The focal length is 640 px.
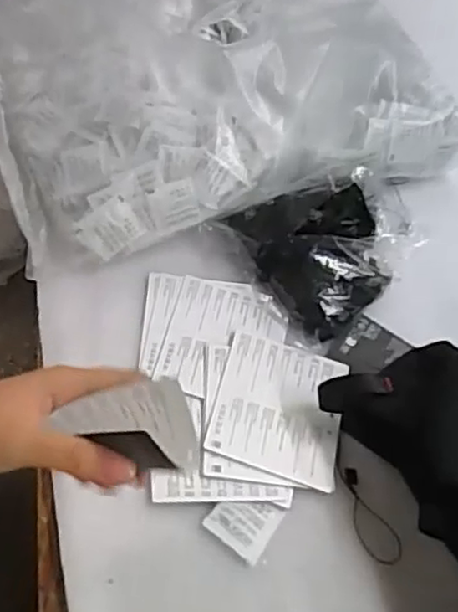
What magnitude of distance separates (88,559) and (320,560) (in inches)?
5.81

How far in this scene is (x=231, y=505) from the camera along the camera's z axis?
44.3cm

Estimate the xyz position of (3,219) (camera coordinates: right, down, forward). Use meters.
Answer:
(-0.434, -0.164, 1.193)

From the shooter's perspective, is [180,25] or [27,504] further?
[180,25]

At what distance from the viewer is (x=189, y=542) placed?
431mm

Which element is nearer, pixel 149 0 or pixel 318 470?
pixel 318 470

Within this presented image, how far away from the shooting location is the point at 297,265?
0.521 m

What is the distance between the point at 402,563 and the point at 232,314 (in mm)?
202

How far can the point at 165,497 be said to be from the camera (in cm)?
43.7

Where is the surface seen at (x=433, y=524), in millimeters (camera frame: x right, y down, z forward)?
(127, 135, 444)

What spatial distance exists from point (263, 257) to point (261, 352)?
0.080m

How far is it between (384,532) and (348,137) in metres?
0.324

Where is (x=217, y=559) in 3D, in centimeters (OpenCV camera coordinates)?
(-0.9, 15.6, 43.0)

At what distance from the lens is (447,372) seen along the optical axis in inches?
17.33

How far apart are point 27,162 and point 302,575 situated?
370mm

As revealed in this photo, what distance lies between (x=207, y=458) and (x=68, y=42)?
14.79 inches

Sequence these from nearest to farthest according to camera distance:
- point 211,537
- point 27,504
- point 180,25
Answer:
point 211,537 < point 27,504 < point 180,25

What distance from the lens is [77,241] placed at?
0.505 m

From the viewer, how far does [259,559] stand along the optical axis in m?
0.434

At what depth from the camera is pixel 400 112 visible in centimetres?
58.4

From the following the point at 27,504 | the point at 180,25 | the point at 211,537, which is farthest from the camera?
the point at 180,25

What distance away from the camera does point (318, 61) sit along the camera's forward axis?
53.6 cm

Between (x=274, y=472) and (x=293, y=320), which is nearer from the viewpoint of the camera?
(x=274, y=472)
